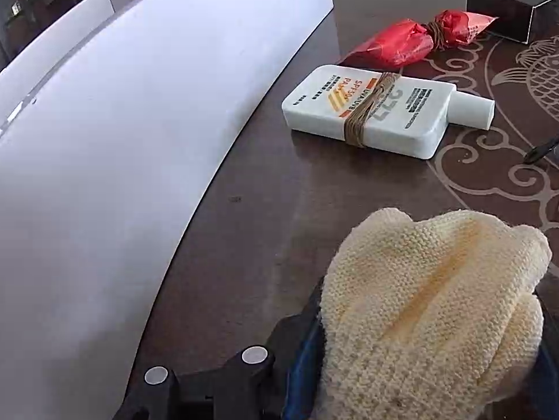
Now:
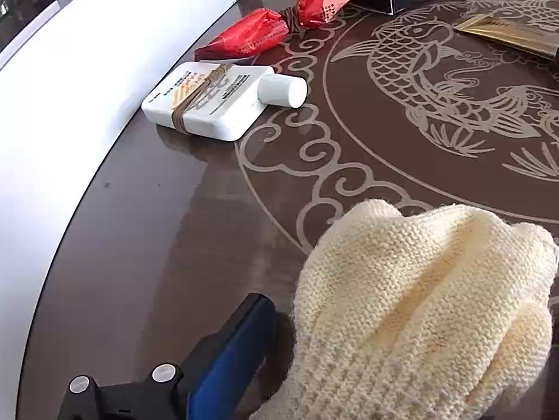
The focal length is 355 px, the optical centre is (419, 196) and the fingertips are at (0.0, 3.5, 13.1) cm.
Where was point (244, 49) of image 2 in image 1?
[396, 59]
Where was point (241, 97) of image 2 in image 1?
[439, 112]
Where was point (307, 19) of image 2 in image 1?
[453, 38]
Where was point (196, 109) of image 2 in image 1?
[377, 120]
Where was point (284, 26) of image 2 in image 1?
[430, 42]
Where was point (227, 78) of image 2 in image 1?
[399, 90]
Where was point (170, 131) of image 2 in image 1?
[318, 141]
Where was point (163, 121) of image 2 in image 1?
[316, 129]
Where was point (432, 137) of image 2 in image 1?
out of view
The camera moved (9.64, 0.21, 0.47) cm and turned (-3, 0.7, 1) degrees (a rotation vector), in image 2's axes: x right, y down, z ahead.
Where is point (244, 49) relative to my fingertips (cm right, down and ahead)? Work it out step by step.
Same point in image 1: (396, 59)
Lens distortion: too large to triangulate
Estimated depth ≈ 19.8 cm
Right of the camera ≈ -11.5 cm
Down from the camera ≈ -9.7 cm
Offset = (right, down, depth) − fingertips = (-11.5, -9.7, 19.8) − (0.0, 3.5, 13.1) = (-11.5, -13.2, 6.7) cm
Would closing now pinch that exact spot? no
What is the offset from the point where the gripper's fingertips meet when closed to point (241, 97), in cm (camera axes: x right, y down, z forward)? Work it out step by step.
Same point in image 1: (439, 112)
Lens distortion: too large to triangulate
Estimated depth ≈ 16.0 cm
Right of the camera ≈ -9.1 cm
Down from the camera ≈ -5.1 cm
Offset = (right, down, depth) − fingertips = (-9.1, -5.1, 16.0) − (0.0, 3.5, 13.1) = (-9.1, -8.6, 2.9) cm
Would closing now pinch that exact spot? no
